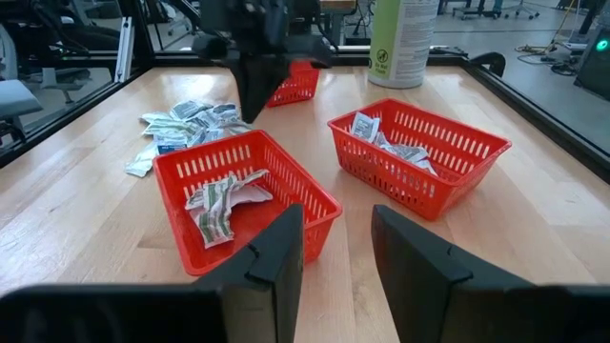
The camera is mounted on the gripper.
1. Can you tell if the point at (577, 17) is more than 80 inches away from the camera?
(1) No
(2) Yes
2
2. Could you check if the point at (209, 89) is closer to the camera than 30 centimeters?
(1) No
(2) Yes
1
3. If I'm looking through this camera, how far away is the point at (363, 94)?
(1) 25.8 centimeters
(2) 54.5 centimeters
2
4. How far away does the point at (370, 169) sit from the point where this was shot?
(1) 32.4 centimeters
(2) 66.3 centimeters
1
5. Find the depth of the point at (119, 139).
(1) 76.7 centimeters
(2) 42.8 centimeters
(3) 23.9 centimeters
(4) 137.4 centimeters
2
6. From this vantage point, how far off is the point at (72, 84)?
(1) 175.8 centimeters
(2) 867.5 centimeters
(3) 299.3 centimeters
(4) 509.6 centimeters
1
